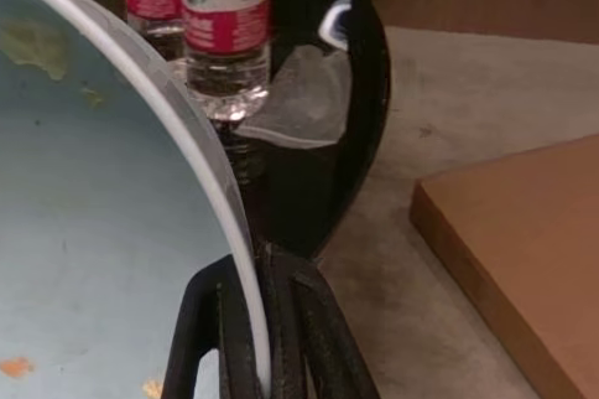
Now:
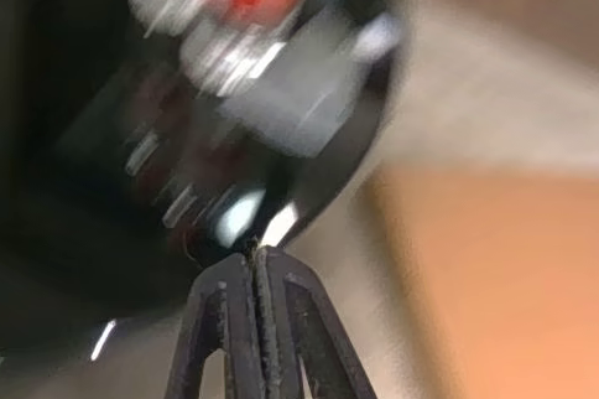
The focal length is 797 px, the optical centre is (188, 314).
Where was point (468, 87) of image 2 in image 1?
[489, 88]
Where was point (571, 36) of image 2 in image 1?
[577, 11]
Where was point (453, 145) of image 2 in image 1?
[491, 144]
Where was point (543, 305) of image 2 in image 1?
out of view
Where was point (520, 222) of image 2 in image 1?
[579, 191]
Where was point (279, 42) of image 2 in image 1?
[263, 81]
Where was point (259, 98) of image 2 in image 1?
[258, 133]
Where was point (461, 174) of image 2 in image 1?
[504, 165]
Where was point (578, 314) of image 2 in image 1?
out of view
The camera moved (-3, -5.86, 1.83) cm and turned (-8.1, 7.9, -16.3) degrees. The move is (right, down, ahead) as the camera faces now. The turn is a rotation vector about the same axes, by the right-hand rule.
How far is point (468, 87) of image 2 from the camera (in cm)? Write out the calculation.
Match in image 1: (489, 88)
Lens distortion: small
Without the rotation = (489, 88) rotated by (8.1, -7.9, 16.3) degrees = (446, 56)
Shift in y = 56 - 87 = -31 px
Pixels from centre = 56 - 314 = -258 px
Depth = (focal length * move down - pixels from centre * move ahead) / shift = (797 * (-5.86) - (-258) * 1.83) / (-31) = (-4670.42 - (-472.14)) / (-31) = -4198.28 / (-31) = 135.4 cm
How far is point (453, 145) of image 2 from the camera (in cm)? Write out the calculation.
Match in image 1: (491, 144)
Lens distortion: small
Without the rotation = (491, 144) rotated by (8.1, -7.9, 16.3) degrees = (430, 111)
Shift in y = 111 - 145 = -34 px
Pixels from centre = 111 - 314 = -203 px
Depth = (focal length * move down - pixels from centre * move ahead) / shift = (797 * (-5.86) - (-203) * 1.83) / (-34) = (-4670.42 - (-371.49)) / (-34) = -4298.93 / (-34) = 126.4 cm
